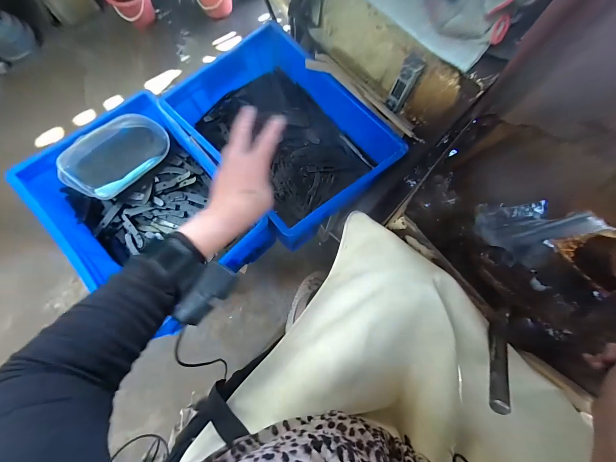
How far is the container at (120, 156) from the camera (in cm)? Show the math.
Edge pixels: (70, 187), (156, 121)
True size ≈ 22.6 cm
Size in the image = √((156 − 70)² + (187 − 121)²) = 108 px
Focal length ≈ 270 px
Depth = focal length × true size ÷ size in the image = 270 × 22.6 ÷ 108 = 56.5 cm
